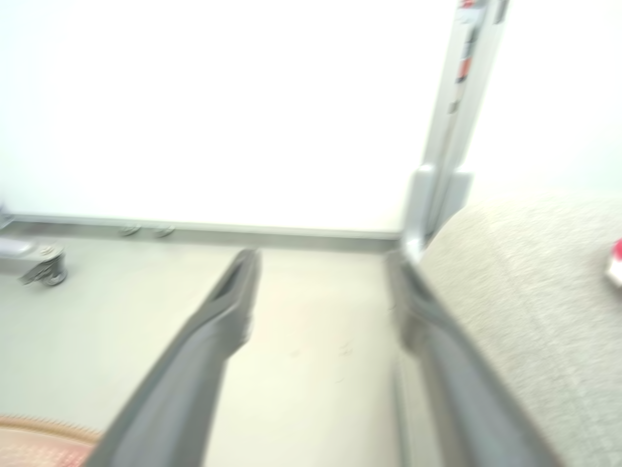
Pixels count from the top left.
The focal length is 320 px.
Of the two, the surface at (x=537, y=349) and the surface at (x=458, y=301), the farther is the surface at (x=458, y=301).
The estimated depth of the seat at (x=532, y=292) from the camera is 8.1 inches.
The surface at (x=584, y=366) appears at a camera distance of 6.4 inches.
